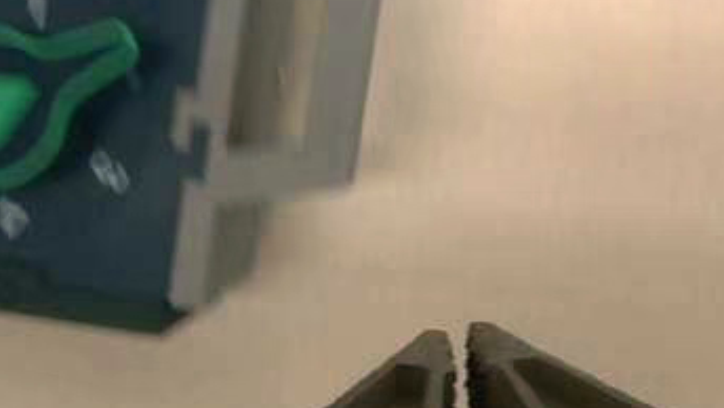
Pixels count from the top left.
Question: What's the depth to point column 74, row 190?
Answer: Roughly 10.5 in.

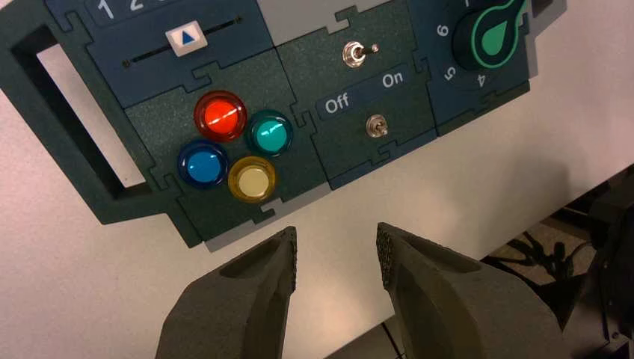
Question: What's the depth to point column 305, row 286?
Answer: Roughly 14.4 in.

